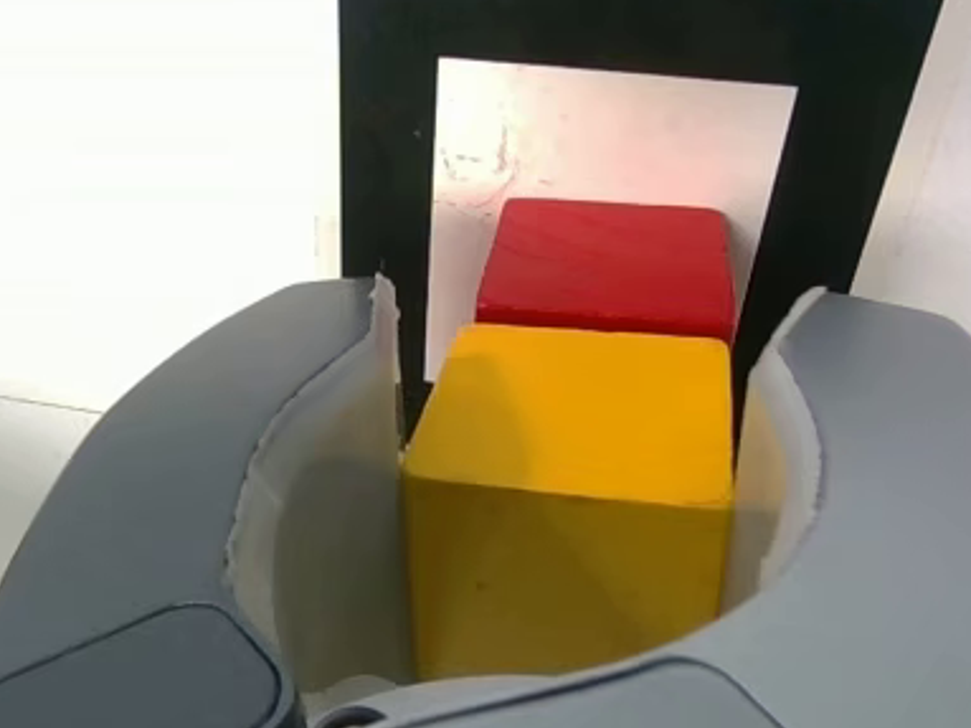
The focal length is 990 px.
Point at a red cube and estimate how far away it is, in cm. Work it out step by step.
Location: (607, 262)
Edge pixels: (487, 258), (735, 276)
Span in pixels = √((735 − 487)² + (276 − 258)²) = 249 px
Actual span ≈ 4.0 cm
Depth = focal length × actual span ÷ span in pixels = 990 × 4.0 ÷ 249 = 15.9 cm
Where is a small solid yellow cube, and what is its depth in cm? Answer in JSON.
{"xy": [566, 493], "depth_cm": 11.5}
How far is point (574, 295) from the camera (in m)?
0.15
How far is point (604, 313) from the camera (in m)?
0.15
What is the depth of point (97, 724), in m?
0.07
